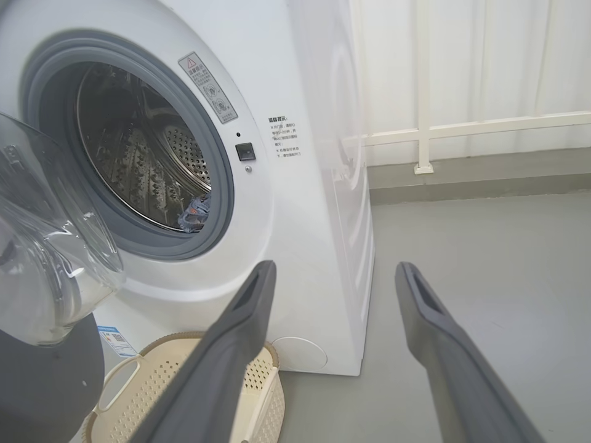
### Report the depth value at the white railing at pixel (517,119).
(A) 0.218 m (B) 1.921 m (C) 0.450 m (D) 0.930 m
(D) 0.930 m

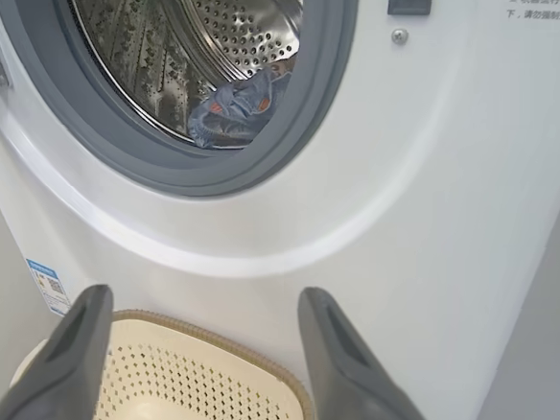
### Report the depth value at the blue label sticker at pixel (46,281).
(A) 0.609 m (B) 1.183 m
(A) 0.609 m

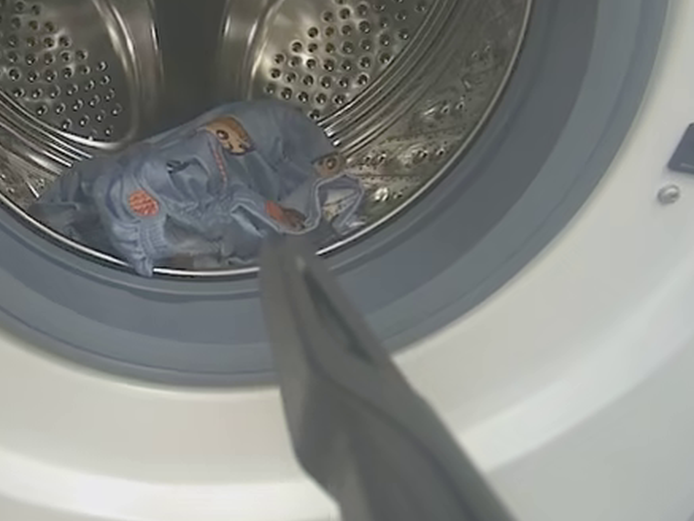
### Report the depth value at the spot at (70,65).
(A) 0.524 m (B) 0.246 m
(A) 0.524 m

